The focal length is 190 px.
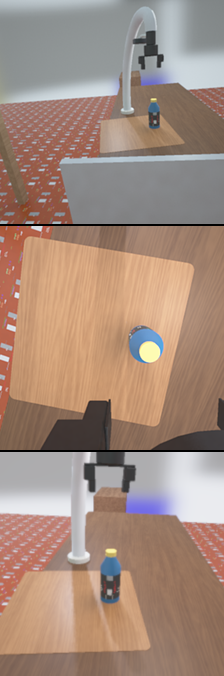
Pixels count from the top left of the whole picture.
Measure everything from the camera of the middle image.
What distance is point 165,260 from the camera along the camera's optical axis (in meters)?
0.411

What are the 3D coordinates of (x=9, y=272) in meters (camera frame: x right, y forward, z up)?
(-0.751, 1.381, 0.475)

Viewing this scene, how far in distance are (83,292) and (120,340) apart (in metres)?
0.139

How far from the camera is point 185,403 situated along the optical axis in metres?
0.454

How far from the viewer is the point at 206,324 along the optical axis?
42.4cm

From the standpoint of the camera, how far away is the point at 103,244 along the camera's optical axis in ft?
1.369

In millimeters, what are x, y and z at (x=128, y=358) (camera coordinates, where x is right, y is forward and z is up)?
(40, 448, -50)

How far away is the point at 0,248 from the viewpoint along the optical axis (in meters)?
1.362

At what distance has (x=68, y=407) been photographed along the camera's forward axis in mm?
476

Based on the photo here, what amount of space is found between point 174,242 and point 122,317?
199 mm

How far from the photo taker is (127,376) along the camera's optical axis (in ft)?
1.489

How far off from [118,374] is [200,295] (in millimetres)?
263

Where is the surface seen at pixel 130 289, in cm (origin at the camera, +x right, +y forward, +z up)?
(4.3, 42.5, 10.9)

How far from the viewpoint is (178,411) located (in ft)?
1.503

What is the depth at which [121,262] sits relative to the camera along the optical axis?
1.373 ft

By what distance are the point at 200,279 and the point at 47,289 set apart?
0.349 meters

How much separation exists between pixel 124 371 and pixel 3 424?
349mm
